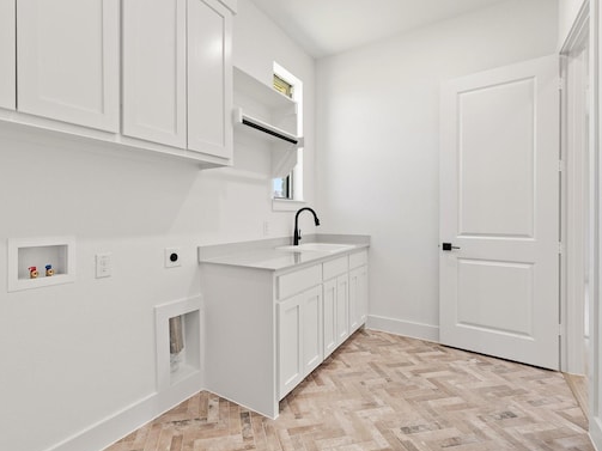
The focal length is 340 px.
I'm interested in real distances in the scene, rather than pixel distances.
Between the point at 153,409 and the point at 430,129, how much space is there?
3.10 metres

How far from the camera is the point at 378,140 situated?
11.4 ft

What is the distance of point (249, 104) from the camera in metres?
2.68

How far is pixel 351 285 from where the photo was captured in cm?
304

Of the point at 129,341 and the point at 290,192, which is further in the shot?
the point at 290,192

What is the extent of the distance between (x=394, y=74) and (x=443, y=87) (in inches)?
21.0

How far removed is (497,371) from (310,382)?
140 centimetres

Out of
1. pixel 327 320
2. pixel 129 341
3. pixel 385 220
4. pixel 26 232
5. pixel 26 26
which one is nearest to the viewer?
pixel 26 26

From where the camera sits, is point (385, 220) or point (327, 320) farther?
point (385, 220)

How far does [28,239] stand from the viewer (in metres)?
1.33

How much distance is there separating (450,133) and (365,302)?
5.74 ft

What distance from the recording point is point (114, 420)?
1.68m

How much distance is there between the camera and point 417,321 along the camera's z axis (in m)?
3.32

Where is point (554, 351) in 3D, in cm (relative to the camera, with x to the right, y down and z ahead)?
(185, 92, 268)

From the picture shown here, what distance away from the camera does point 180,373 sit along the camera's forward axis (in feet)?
6.96

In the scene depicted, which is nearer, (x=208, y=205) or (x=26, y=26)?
(x=26, y=26)

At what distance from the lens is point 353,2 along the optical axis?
280cm

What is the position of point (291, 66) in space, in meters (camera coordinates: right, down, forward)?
(-0.11, -1.58, 3.30)

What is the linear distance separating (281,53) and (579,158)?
2520 millimetres

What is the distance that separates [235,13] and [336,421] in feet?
8.20

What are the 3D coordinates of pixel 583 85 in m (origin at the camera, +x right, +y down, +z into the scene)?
(2.00, -1.01, 2.56)

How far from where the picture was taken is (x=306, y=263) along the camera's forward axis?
221 cm

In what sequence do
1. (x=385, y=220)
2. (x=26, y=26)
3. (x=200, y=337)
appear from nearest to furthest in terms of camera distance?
(x=26, y=26), (x=200, y=337), (x=385, y=220)
